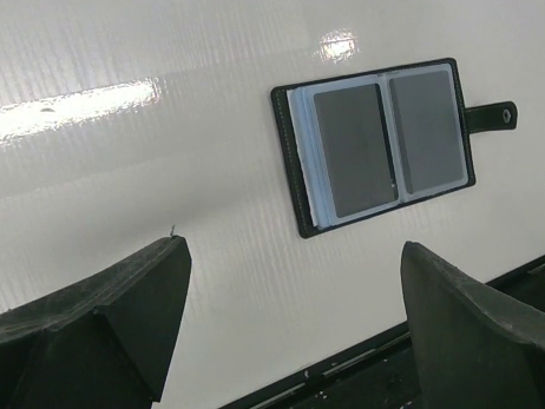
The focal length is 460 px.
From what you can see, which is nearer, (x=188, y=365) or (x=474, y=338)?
(x=474, y=338)

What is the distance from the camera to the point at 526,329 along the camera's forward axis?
0.243 feet

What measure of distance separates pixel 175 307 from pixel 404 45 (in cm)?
27.7

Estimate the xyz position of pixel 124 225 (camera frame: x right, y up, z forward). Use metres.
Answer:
(-0.087, -0.013, 0.281)

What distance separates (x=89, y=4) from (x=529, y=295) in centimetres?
40.2

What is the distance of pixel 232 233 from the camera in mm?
303

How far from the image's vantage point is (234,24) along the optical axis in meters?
0.294

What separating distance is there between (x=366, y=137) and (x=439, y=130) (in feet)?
0.215

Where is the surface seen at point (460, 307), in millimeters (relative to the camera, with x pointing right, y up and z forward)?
(37, -20, 87)

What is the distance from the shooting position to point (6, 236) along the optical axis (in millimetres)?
262

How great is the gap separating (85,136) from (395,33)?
0.735ft

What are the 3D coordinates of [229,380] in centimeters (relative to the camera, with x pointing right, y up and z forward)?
(-2.8, -11.6, 30.9)

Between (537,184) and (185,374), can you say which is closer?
(185,374)

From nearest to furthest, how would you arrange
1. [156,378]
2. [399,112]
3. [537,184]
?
[156,378]
[399,112]
[537,184]

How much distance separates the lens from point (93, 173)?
0.274 meters

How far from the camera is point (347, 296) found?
13.14 inches

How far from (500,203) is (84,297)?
0.363 metres

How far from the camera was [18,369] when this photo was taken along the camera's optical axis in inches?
2.62

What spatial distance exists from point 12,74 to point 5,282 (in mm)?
113

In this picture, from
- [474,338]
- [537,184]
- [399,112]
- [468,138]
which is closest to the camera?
[474,338]

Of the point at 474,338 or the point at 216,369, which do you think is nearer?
the point at 474,338

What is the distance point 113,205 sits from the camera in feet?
0.914

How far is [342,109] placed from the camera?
310 millimetres
